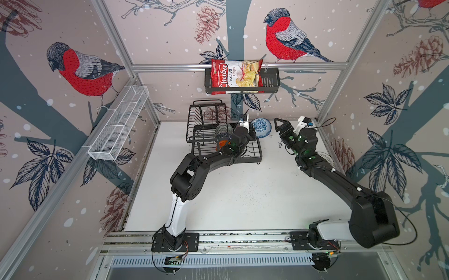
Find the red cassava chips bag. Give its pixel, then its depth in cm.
(224, 73), 90.6 cm
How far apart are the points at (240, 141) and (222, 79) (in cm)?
38.1
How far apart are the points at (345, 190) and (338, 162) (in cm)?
68.4
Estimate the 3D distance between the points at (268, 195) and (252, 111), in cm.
60.8
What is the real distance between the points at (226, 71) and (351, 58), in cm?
68.2
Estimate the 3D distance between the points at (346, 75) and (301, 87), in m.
0.247
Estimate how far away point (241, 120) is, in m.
0.794
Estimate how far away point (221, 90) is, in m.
0.923
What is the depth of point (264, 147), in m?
1.085
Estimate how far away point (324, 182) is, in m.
0.565
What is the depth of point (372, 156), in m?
0.811
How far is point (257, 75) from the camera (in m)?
0.902
